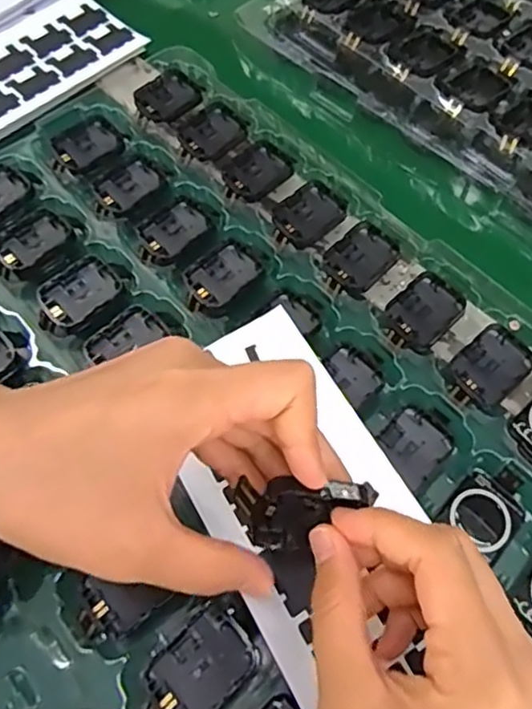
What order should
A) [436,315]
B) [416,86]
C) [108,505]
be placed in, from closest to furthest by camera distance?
[108,505]
[436,315]
[416,86]

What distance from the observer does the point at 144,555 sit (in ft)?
0.694

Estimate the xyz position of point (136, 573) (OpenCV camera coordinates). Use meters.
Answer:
(-0.039, 0.067, 0.212)

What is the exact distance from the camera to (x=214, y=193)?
1.253 ft

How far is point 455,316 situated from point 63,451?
21.9 cm

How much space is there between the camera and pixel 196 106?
416 mm

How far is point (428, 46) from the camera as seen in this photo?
1.375 feet

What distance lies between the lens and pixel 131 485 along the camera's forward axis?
20.4 cm

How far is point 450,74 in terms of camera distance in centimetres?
40.2

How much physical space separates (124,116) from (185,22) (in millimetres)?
240

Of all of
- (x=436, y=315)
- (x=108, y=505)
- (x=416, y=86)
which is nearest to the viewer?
(x=108, y=505)

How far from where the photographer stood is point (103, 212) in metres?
0.383

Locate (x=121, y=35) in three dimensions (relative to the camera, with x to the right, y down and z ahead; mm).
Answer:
(-108, -242, 464)

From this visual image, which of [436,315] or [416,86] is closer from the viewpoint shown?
[436,315]

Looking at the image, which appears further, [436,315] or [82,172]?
[82,172]

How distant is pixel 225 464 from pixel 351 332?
11.3 centimetres

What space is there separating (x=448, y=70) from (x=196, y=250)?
8.55 inches

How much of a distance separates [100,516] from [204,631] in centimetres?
10.7

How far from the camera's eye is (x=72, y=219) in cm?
38.2

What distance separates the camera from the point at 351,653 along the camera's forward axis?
0.206m

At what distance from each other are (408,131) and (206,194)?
0.487 feet

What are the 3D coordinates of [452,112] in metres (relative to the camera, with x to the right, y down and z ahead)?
(0.124, -0.161, 0.391)
